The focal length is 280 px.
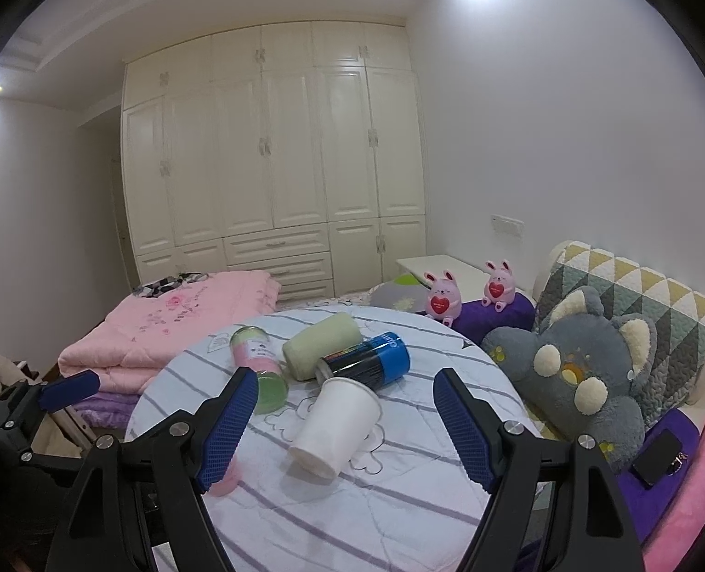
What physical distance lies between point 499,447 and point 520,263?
4.613 feet

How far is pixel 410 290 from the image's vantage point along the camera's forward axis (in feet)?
4.525

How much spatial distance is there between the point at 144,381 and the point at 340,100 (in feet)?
6.857

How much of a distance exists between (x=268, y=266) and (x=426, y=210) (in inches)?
50.83

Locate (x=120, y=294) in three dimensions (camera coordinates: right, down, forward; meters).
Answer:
(-2.879, 0.060, 2.653)

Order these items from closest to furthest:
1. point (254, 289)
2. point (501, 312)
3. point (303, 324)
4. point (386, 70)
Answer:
1. point (303, 324)
2. point (501, 312)
3. point (254, 289)
4. point (386, 70)

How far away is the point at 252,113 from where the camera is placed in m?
1.674

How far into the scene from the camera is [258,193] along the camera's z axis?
6.149 feet

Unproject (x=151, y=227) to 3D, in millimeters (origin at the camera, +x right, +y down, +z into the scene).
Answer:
(-1526, -472, 1738)

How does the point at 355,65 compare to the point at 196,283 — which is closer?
the point at 196,283

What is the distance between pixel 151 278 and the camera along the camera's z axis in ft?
6.026

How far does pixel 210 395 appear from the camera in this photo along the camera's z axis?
346 mm

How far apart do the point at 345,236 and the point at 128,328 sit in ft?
5.201

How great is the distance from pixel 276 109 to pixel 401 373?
6.663 ft

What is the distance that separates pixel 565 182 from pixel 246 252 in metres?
1.992

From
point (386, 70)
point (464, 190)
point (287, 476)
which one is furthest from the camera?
point (386, 70)

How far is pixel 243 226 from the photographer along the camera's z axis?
1.918m

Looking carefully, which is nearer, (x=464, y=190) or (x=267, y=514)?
(x=267, y=514)

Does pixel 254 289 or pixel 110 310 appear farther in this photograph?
pixel 110 310

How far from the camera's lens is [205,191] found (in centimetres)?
177.5

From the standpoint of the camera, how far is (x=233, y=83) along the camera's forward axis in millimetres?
1558

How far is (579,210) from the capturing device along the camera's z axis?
2.655 feet

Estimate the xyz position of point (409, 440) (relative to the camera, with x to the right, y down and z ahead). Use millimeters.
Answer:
(61, 162, 263)
